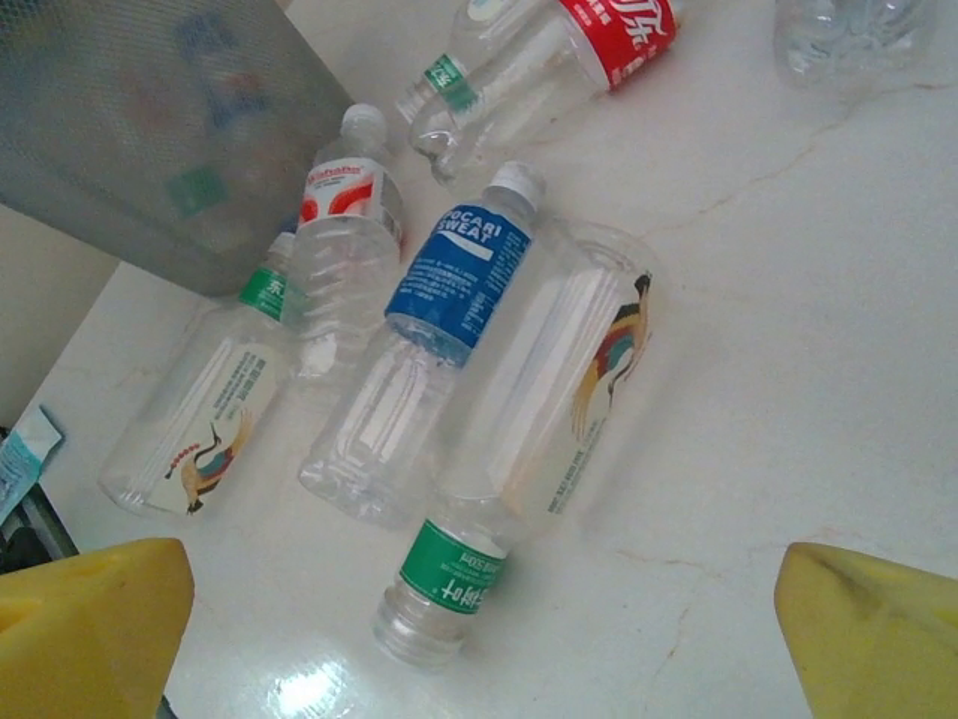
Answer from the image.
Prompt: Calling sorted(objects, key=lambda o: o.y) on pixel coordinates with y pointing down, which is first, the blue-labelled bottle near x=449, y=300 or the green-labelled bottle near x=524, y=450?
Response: the blue-labelled bottle

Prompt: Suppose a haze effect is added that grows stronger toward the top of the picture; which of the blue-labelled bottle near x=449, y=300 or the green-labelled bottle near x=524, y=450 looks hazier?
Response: the blue-labelled bottle

